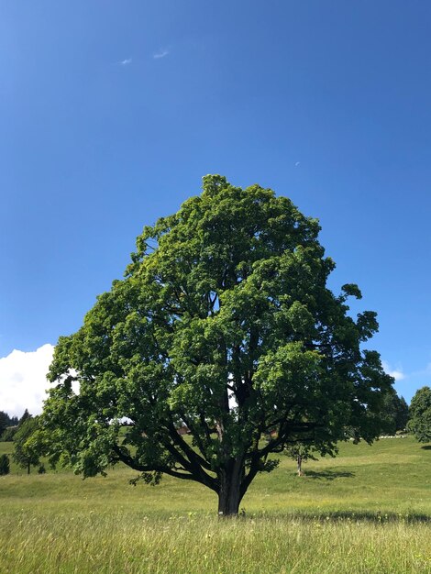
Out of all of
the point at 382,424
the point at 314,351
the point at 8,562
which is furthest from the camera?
the point at 382,424

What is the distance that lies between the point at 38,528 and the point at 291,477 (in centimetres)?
4955

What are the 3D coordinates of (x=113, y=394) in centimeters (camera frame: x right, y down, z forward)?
(-433, 456, 1808)

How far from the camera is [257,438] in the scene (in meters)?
20.5

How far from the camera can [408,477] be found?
53.2 metres

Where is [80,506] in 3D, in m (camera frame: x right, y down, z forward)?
(-11.30, 18.35, 35.66)

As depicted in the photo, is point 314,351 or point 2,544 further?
point 314,351

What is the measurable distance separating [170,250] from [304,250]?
6379 mm

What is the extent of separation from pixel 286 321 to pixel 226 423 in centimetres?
499

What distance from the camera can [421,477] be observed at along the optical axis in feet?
174

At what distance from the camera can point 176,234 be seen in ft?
71.5

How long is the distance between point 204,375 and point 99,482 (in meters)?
42.4

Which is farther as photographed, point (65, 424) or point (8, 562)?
point (65, 424)

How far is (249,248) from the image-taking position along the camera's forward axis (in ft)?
67.7

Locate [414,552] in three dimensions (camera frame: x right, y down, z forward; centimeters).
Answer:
(375, 502, 807)

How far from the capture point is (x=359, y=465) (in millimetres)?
60562

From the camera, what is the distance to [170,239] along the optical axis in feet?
72.0

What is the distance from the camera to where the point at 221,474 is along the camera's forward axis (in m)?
20.0

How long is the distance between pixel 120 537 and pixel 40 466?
226 feet

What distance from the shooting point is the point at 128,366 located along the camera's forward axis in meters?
17.8

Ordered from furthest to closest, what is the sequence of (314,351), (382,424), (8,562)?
(382,424) > (314,351) > (8,562)

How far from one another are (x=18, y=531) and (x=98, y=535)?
1564 mm

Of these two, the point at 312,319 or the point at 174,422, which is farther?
the point at 174,422
